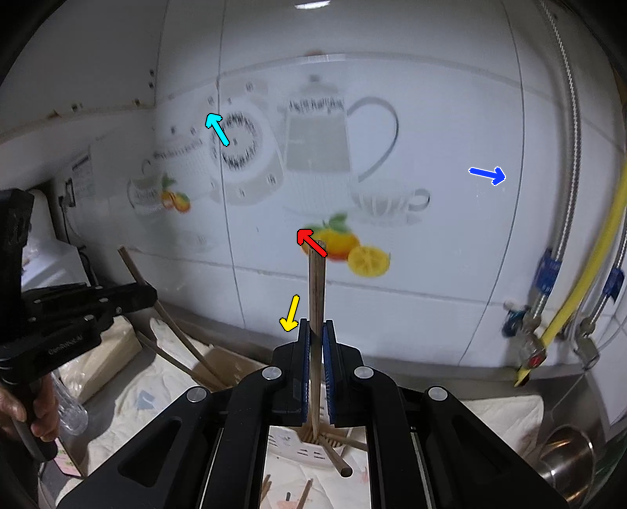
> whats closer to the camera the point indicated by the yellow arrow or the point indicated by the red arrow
Comparing the point indicated by the yellow arrow and the point indicated by the red arrow, the smaller distance from the camera belongs to the point indicated by the red arrow.
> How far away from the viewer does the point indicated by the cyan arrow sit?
Along the camera's viewing axis, the point indicated by the cyan arrow is 22.6 cm out.
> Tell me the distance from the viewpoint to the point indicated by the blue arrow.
As far as I can tell, the point indicated by the blue arrow is 16.9 cm from the camera.
